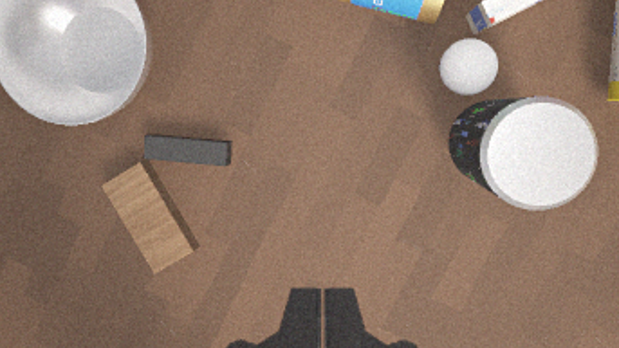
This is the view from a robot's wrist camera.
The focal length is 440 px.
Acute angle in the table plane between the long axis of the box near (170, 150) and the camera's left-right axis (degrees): 5°
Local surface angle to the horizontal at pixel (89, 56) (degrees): 0°
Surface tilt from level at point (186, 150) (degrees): 0°
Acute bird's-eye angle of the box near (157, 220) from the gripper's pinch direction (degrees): 59°
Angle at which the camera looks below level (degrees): 79°
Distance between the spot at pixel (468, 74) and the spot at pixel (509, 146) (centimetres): 8.4 cm
